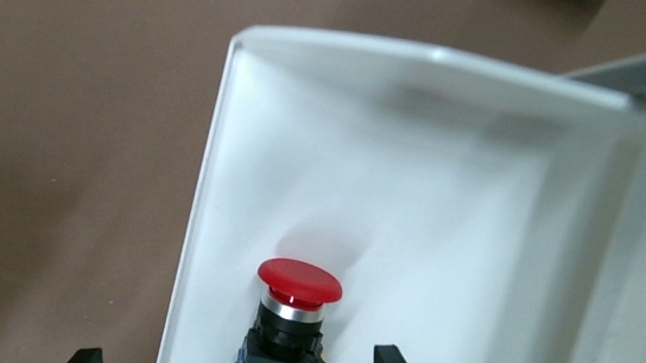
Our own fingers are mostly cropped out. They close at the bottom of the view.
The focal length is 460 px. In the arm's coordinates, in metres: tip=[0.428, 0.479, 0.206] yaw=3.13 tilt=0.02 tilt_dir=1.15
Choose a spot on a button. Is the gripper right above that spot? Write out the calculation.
Button: at (284, 352)
Where the gripper would land: (246, 292)
Offset right in the picture ≈ 0.018 m
Offset up in the picture ≈ -0.022 m
Picture right, in the arm's axes = (cos(yaw), sin(yaw)) = (cos(3.13), sin(3.13)) = (-1.000, 0.012)
Picture up, in the arm's axes = (-sin(yaw), cos(yaw)) = (-0.012, -1.000)
Move = offset right × picture right + offset up × picture up = 0.018 × (-1.000, 0.012) + (-0.022) × (-0.012, -1.000) = (-0.018, 0.022) m
New position = tip + move = (0.428, 0.479) + (-0.018, 0.022) = (0.410, 0.501) m
Distance to move = √((-0.018)² + 0.022²) = 0.028 m
Lined up (within 0.02 m)? 0.028 ≥ 0.02, so no
